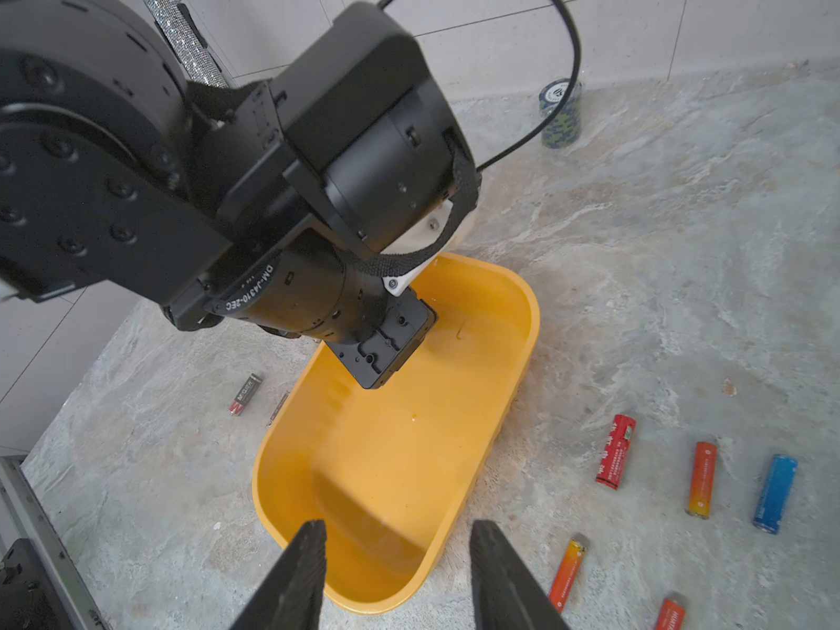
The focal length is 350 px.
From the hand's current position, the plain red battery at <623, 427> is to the right.
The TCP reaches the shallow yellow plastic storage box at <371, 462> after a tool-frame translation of 2.4 cm to the left, 15.5 cm down and 17.8 cm forward.
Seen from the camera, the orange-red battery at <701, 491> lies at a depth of 22.0 cm.
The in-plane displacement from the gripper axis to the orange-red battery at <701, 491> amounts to 18.9 cm to the right and 9.2 cm down.
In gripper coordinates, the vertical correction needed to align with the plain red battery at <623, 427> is 7.8 cm down.
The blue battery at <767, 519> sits 24.6 cm from the gripper's fingertips.
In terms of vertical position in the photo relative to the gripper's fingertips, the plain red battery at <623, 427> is further up.
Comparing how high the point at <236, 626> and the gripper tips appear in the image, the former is lower.
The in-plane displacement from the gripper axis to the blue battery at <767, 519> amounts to 21.4 cm to the right and 9.3 cm down.
